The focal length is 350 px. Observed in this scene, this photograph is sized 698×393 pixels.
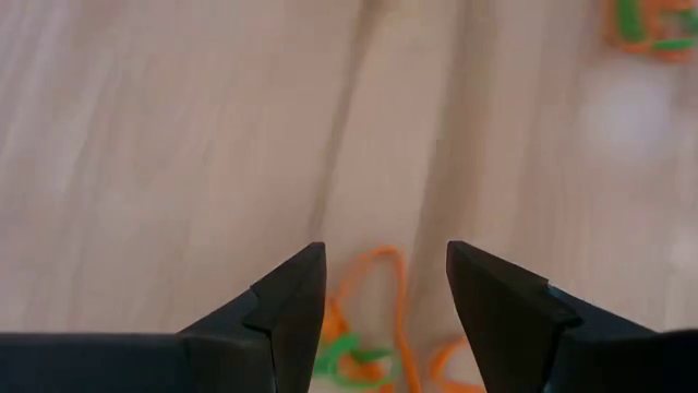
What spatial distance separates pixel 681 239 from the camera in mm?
186

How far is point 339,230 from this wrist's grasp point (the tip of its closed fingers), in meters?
0.045

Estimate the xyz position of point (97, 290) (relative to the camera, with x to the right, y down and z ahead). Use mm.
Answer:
(-96, 34, 132)

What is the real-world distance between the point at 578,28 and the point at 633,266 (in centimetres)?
12.7

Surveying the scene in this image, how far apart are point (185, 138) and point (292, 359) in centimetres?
10.6

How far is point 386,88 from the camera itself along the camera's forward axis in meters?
0.161

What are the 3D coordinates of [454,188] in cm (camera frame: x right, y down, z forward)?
(4.7, -0.5, 16.3)

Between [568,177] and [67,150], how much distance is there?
22.2 centimetres

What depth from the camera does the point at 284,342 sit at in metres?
0.067

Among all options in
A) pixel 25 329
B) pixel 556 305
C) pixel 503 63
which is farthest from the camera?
pixel 503 63

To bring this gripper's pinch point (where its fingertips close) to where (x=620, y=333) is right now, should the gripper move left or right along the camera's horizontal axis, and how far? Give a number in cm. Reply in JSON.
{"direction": "right", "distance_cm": 3.2}

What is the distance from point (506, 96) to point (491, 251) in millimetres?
76

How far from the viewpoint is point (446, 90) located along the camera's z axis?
167 millimetres

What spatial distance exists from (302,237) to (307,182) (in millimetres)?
23

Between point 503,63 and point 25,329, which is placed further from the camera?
point 503,63

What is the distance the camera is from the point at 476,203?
16.5 cm

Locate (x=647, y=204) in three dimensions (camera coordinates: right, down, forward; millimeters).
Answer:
(155, 3, 184)

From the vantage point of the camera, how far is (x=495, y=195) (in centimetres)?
16.7

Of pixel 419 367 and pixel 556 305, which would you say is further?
pixel 419 367

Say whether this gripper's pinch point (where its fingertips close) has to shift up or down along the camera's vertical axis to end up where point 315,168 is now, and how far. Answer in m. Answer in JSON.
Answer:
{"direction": "up", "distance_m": 0.032}

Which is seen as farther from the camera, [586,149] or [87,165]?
[586,149]

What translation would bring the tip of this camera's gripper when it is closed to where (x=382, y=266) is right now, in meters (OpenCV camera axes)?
(0.003, 0.010, 0.043)

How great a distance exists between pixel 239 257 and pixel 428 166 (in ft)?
0.298

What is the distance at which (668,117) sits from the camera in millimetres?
192

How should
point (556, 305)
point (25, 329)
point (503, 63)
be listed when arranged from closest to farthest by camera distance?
point (556, 305) < point (25, 329) < point (503, 63)

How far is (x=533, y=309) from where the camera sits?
6.4 cm

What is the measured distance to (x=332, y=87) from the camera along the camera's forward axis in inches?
6.15
